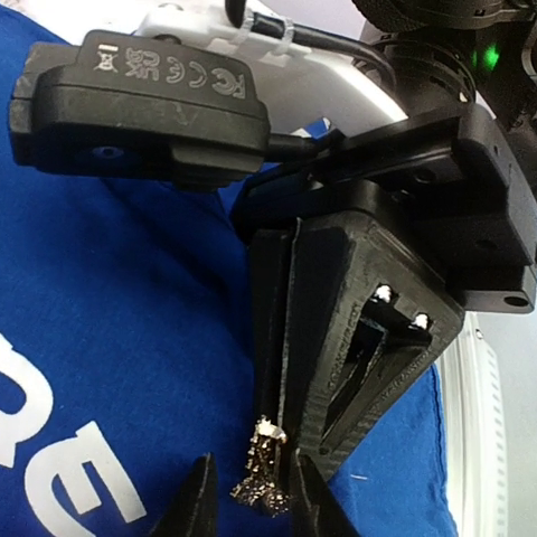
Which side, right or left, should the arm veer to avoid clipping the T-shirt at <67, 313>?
Right.
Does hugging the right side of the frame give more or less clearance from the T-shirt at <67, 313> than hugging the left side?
More.
